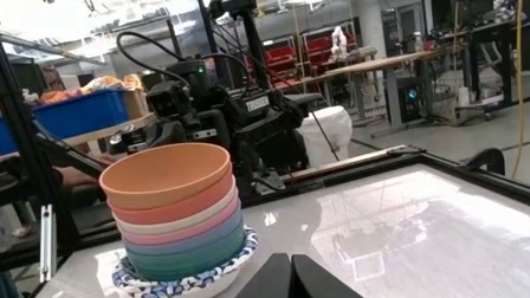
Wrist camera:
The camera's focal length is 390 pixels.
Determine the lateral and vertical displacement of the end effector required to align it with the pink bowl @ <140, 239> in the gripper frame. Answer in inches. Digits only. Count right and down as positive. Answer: -5.2, 5.1
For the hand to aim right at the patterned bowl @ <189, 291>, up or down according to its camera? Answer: down
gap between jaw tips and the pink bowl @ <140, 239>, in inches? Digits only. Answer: 13.6
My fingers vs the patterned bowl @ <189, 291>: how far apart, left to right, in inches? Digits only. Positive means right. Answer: -3.1
